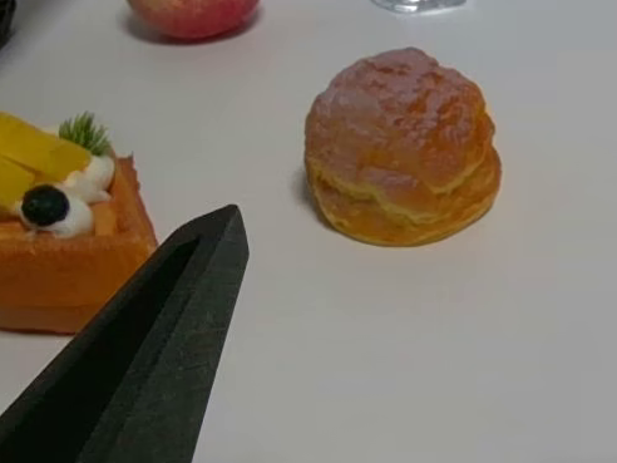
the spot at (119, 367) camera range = 9.9 centimetres
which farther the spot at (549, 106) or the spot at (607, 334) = the spot at (549, 106)
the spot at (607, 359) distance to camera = 25.4 centimetres
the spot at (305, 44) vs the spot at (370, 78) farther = the spot at (305, 44)
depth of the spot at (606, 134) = 37.1 centimetres
